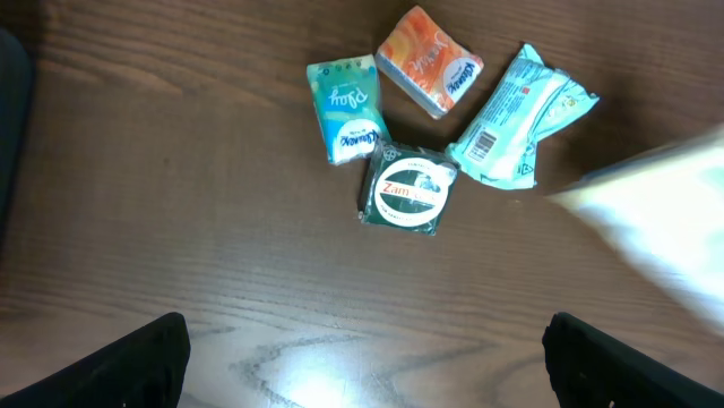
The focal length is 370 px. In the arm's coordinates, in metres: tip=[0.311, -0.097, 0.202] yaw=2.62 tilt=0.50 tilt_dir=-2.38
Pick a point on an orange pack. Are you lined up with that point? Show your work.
Orange pack: at (433, 68)
Spot straight below the gripper: (324, 250)
Gap right in the image ≈ 0.081 m
Gap up in the image ≈ 0.142 m
Image right, in the arm's axes = (cos(yaw), sin(yaw)) = (cos(2.62), sin(2.62)) = (-0.867, 0.498)
Image up, in the arm's axes = (-sin(yaw), cos(yaw)) = (-0.498, -0.867)
Move = gap right × image right + gap up × image up = 0.081 × (-0.867, 0.498) + 0.142 × (-0.498, -0.867) = (-0.141, -0.083) m
Target = tip + move = (0.311, -0.097) + (-0.141, -0.083) = (0.170, -0.180) m
Distance to move = √((-0.141)² + (-0.083)²) = 0.164 m
Lined up (within 0.02 m)? 0.164 ≥ 0.02, so no
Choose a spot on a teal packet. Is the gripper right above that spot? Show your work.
Teal packet: at (539, 101)
Spot straight below the gripper: (324, 250)
Gap right in the image ≈ 0.166 m
Gap up in the image ≈ 0.120 m
Image right, in the arm's axes = (cos(yaw), sin(yaw)) = (cos(2.62), sin(2.62)) = (-0.867, 0.498)
Image up, in the arm's axes = (-sin(yaw), cos(yaw)) = (-0.498, -0.867)
Move = gap right × image right + gap up × image up = 0.166 × (-0.867, 0.498) + 0.120 × (-0.498, -0.867) = (-0.204, -0.021) m
Target = tip + move = (0.311, -0.097) + (-0.204, -0.021) = (0.107, -0.118) m
Distance to move = √((-0.204)² + (-0.021)²) = 0.205 m
Lined up (within 0.02 m)? 0.205 ≥ 0.02, so no
